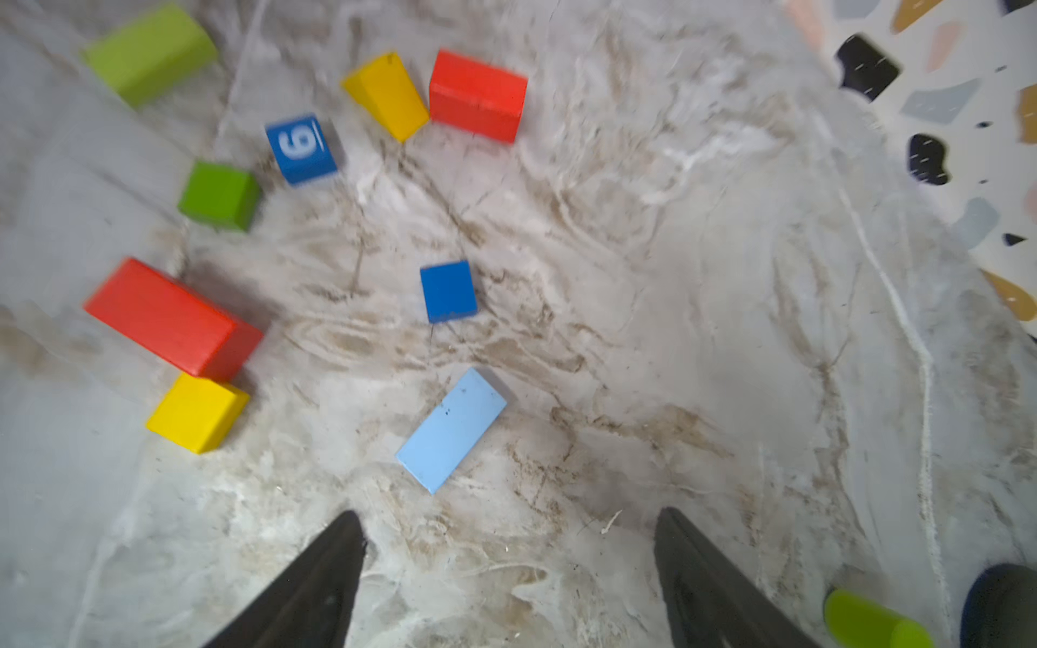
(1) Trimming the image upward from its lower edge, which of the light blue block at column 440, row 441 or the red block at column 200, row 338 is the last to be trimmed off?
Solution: The red block
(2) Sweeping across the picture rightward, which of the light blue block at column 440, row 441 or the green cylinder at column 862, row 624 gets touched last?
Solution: The green cylinder
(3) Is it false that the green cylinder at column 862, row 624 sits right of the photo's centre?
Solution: No
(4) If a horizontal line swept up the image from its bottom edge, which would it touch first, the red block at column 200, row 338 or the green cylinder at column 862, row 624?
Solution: The green cylinder
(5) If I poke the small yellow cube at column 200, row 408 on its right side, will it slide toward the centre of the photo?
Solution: No
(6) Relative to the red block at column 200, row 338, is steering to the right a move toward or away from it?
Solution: Away from
